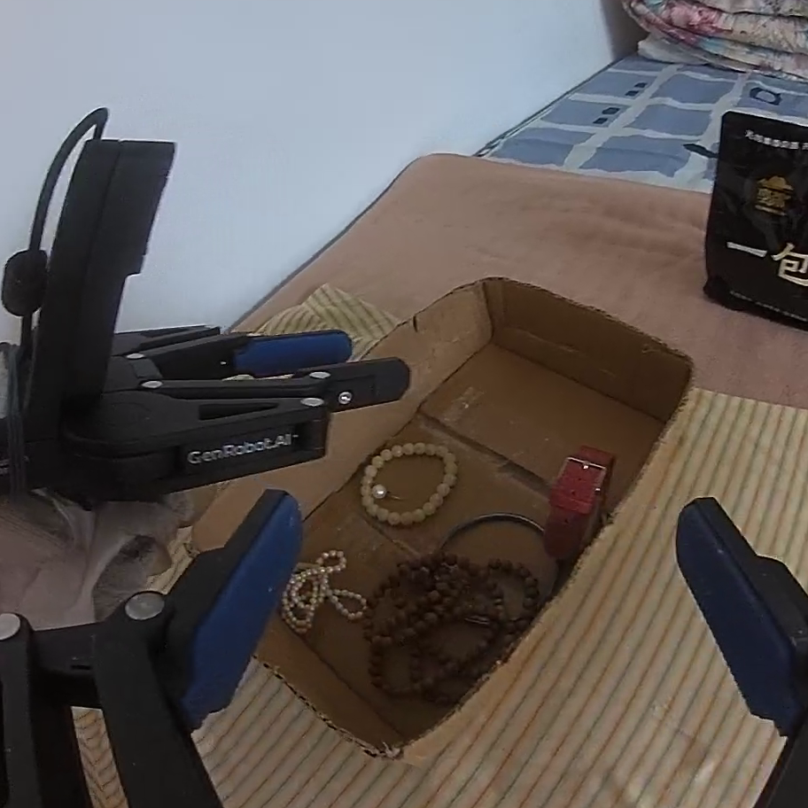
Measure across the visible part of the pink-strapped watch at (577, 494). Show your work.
True size ≈ 6.0 cm
Endpoints: (562, 567), (588, 447)
Apparent size = √((588 - 562)² + (567 - 447)²) = 123 px
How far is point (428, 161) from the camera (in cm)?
64.8
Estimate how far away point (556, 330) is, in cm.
35.5
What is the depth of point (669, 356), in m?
0.294
